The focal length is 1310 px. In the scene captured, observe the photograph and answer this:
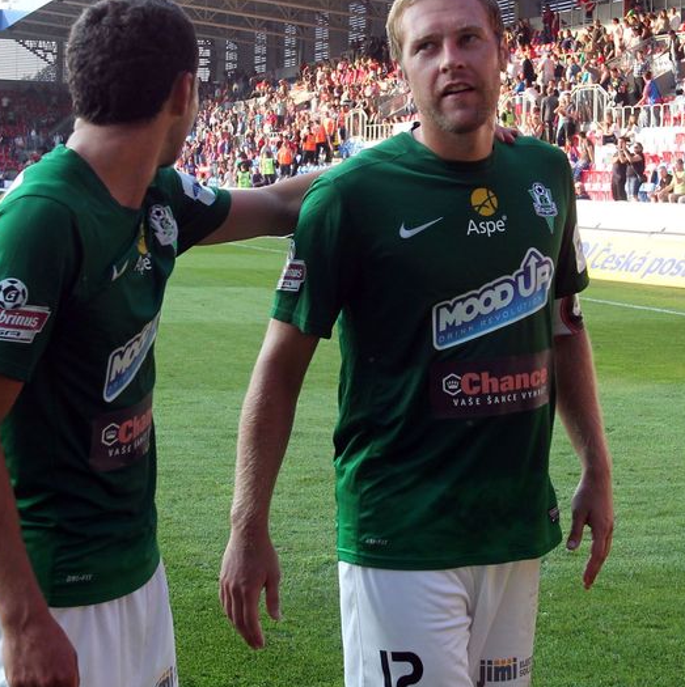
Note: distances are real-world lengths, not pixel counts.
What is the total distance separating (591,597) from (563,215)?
8.78 ft

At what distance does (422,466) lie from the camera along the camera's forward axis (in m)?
2.95

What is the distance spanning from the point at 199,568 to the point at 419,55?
3270 mm

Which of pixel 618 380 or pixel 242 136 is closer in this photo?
pixel 618 380

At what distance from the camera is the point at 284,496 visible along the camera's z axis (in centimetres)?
710

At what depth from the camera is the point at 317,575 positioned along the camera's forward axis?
5.73 metres

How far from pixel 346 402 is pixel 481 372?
0.32 metres

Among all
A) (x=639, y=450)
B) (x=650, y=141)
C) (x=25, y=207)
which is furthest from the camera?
(x=650, y=141)

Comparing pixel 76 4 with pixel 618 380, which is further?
pixel 76 4

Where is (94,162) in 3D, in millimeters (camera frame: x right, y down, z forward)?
(-464, -339, 2442)

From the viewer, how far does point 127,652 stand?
8.25 feet

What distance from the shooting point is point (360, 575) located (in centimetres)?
295

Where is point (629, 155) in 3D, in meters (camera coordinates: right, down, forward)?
(5.46, -3.59, 24.92)

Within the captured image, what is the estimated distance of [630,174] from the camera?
2468cm

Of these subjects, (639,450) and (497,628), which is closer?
(497,628)

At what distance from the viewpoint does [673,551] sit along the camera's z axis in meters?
6.15

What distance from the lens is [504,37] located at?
10.8ft

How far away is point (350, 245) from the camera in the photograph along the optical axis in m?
2.97

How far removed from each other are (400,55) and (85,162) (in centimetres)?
107

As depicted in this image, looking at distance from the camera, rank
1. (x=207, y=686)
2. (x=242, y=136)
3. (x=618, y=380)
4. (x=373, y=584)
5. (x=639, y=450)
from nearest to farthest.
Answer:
(x=373, y=584)
(x=207, y=686)
(x=639, y=450)
(x=618, y=380)
(x=242, y=136)

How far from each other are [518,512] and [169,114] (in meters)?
1.22

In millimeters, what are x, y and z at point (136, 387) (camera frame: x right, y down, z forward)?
(-404, 88, 2567)

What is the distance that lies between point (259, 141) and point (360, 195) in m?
45.7
